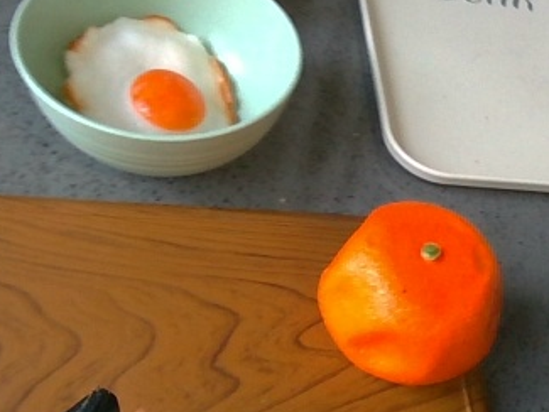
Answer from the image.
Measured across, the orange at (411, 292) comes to 69 millimeters.
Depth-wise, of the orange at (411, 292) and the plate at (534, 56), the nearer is the orange.
